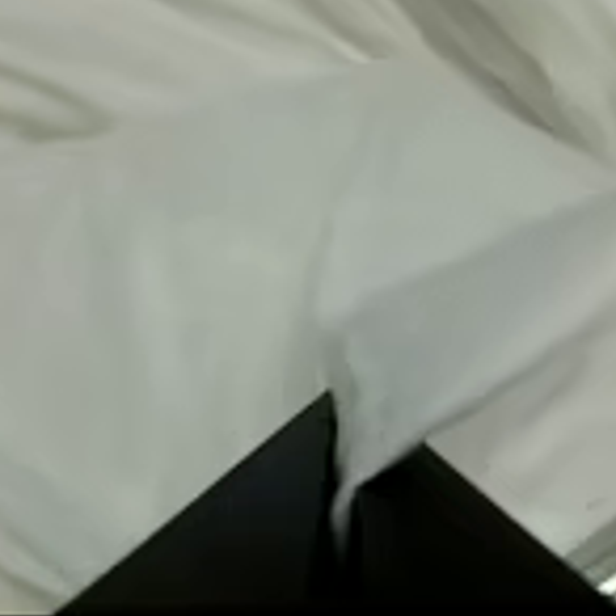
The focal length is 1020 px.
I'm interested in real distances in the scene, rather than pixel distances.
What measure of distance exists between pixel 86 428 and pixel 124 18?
16.1cm

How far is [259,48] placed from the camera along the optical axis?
40.5 cm

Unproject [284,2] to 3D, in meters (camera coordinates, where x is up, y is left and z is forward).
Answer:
(0.123, 0.009, 0.405)

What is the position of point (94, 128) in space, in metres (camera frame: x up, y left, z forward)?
(0.071, 0.084, 0.398)

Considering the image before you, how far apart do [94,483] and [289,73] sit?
0.591 feet

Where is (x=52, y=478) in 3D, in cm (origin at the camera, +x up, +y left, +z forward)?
(-6.7, 9.9, 39.8)

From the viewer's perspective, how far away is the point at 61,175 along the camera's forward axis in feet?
1.304

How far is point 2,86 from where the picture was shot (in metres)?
0.387

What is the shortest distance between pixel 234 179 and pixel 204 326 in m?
0.059

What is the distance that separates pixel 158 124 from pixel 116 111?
0.67 inches

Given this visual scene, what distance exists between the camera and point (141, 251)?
1.296 feet

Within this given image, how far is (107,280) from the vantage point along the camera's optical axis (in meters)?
0.395

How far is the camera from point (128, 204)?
1.301 feet

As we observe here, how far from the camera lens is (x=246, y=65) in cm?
40.5

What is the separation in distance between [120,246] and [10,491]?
10.3cm

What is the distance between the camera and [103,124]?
398mm

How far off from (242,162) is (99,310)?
3.18 inches

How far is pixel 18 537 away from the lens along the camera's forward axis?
0.395 meters
